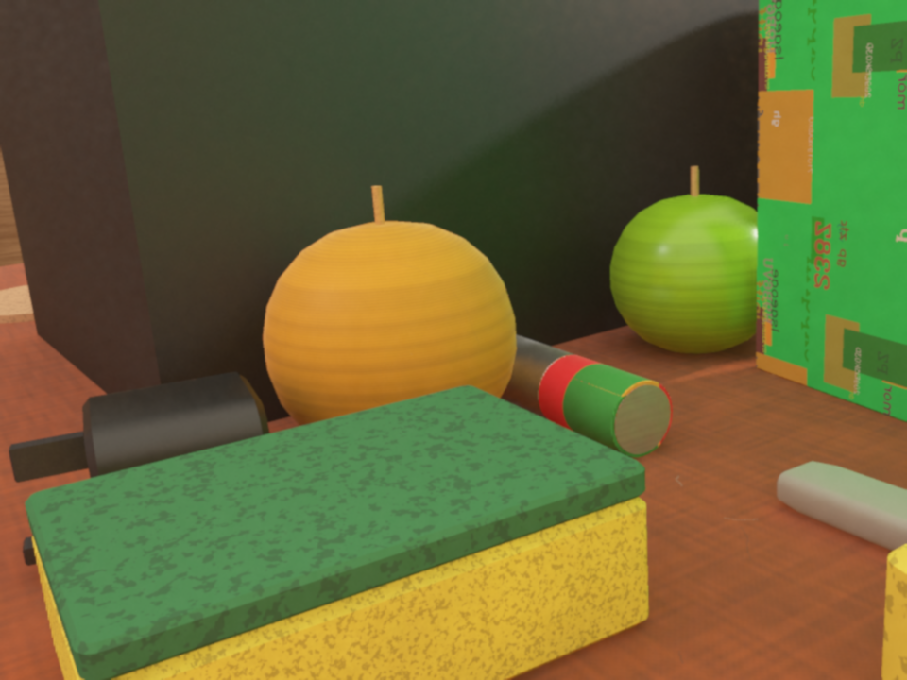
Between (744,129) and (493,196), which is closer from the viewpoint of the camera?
(493,196)

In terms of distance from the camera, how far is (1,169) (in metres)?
2.56

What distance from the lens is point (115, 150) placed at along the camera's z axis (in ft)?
0.88

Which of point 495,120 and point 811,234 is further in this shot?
point 495,120

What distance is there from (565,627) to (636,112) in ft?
0.82

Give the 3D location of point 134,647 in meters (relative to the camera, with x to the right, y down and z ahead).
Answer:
(-0.043, 0.041, 0.127)

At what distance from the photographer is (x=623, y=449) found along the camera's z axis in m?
0.25

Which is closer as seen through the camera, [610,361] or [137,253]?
[137,253]

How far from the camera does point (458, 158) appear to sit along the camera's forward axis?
1.066 ft

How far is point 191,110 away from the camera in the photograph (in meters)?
0.27

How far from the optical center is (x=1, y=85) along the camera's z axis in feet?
1.29

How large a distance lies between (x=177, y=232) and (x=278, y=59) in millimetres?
60

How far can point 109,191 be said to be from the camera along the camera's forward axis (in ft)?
0.93

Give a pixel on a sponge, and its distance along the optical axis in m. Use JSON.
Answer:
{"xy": [350, 551], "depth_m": 0.145}

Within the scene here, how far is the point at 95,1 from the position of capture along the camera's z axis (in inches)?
10.04

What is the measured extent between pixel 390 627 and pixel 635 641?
5.0 cm

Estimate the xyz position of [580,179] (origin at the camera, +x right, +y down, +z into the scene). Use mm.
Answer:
(48, -60, 357)

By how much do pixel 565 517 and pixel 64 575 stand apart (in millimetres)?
80
